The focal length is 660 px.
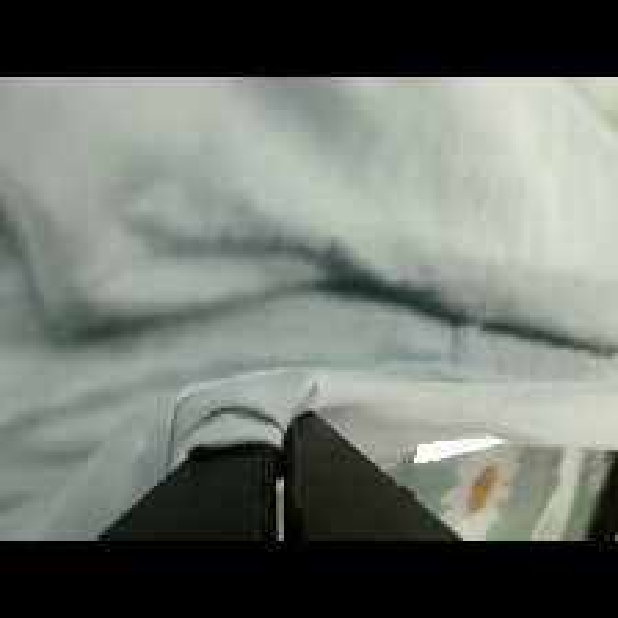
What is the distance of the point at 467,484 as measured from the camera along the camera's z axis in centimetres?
47.9
